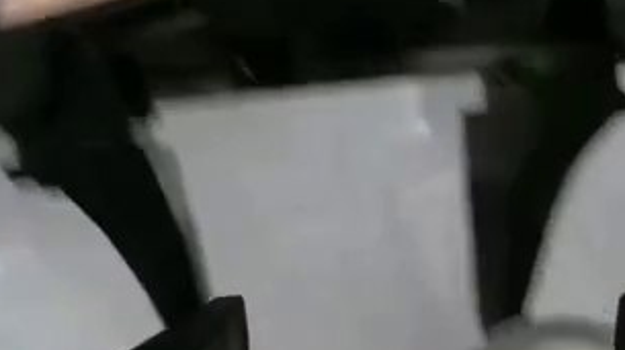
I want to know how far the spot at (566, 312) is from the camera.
Approximately 27.1 centimetres.

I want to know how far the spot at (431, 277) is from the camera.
Approximately 30.0 centimetres.

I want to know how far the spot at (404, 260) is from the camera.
Approximately 30.8 centimetres.

